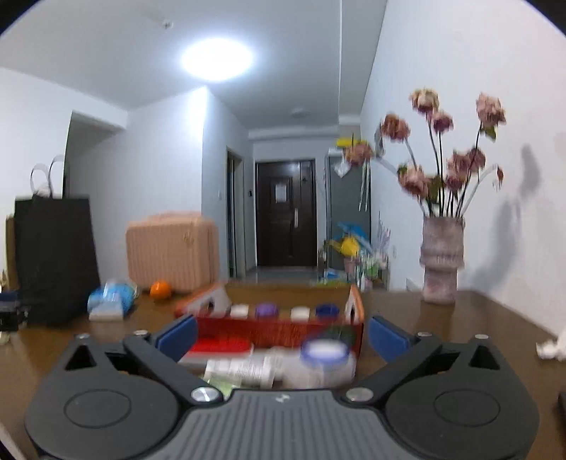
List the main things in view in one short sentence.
In view are a vase of pink flowers, a dark door, a reddish-brown open box, a round ceiling light and two black gripper fingers.
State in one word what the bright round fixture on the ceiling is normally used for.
Lighting
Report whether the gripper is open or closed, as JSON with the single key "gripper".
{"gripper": "open"}
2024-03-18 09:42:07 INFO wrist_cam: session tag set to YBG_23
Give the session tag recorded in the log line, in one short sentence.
The session tag is YBG_23.
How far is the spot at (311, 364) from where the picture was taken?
1.0 ft
